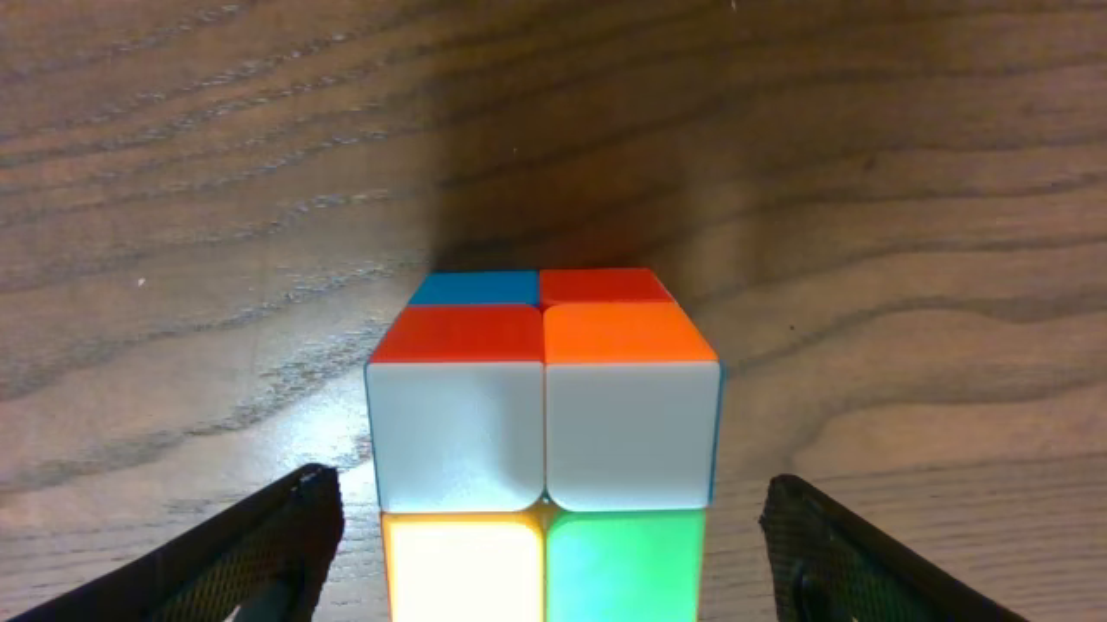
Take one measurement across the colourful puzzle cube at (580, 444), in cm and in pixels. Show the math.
Real size: about 4.8 cm
Opposite edges: (374, 444), (715, 444)
Apparent size = 715 - 374 = 341 px
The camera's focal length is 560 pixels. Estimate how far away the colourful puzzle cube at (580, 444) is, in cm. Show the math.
Depth = focal length * real size / apparent size = 560 * 4.8 / 341 = 7.9 cm
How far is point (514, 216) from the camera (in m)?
0.120
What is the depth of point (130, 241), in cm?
12.0
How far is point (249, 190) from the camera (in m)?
0.117
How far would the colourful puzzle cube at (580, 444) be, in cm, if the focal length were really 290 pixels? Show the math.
Depth = focal length * real size / apparent size = 290 * 4.8 / 341 = 4.1 cm
